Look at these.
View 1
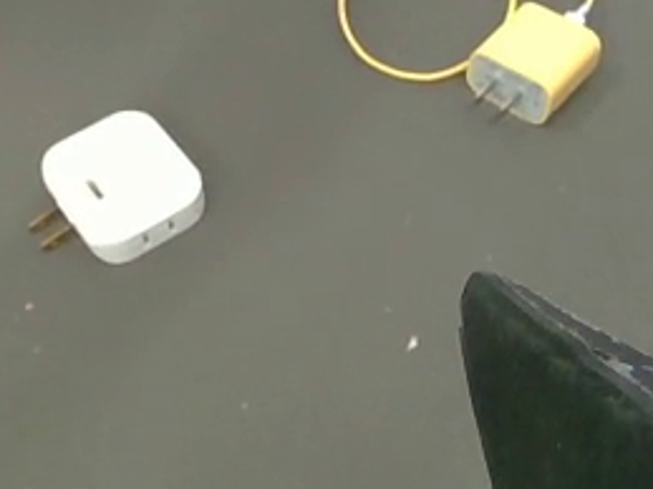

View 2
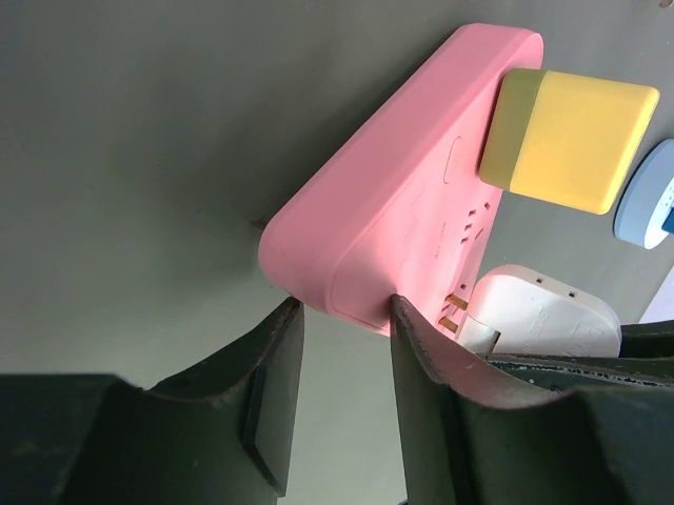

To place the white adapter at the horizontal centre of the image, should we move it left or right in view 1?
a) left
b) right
b

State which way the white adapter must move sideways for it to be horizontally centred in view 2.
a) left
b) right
a

